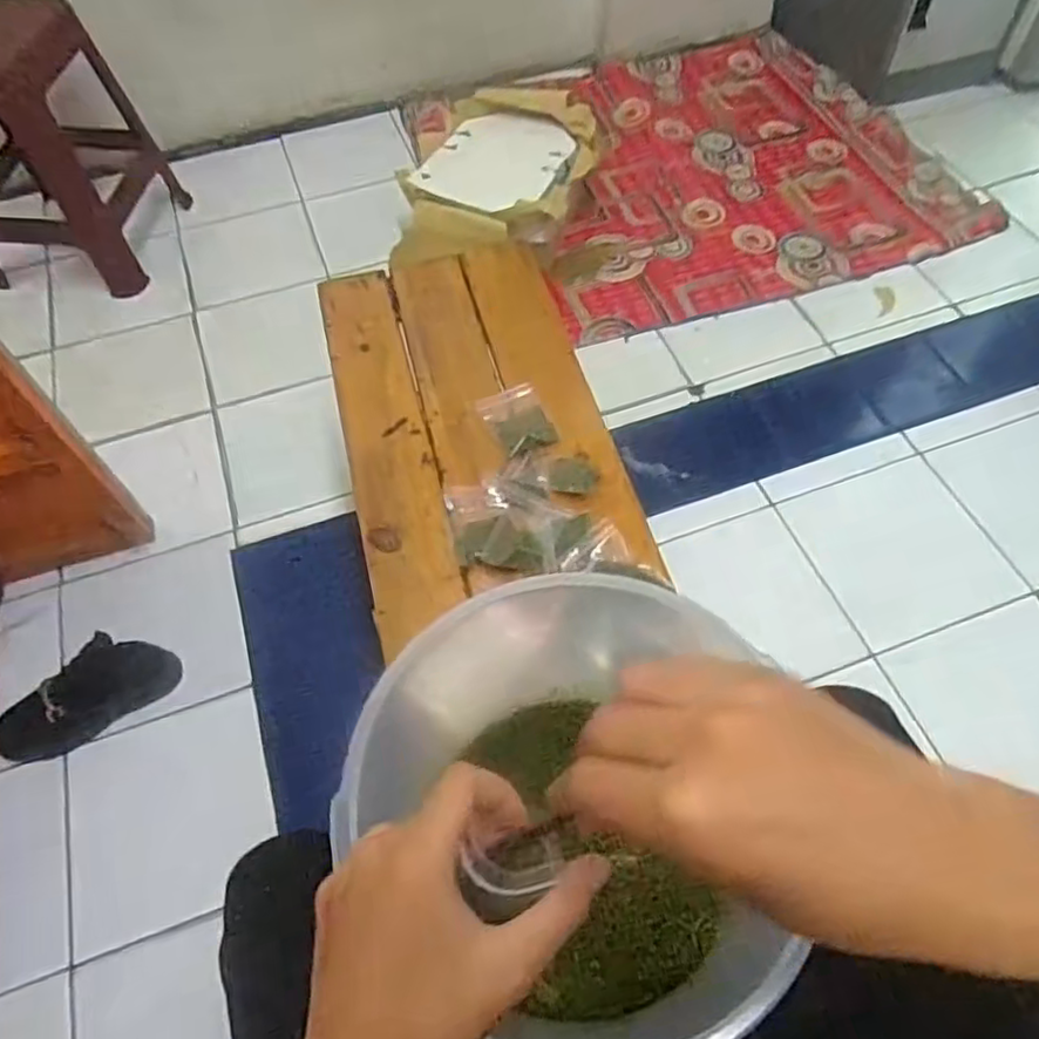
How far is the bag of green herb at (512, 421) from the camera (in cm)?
85.4
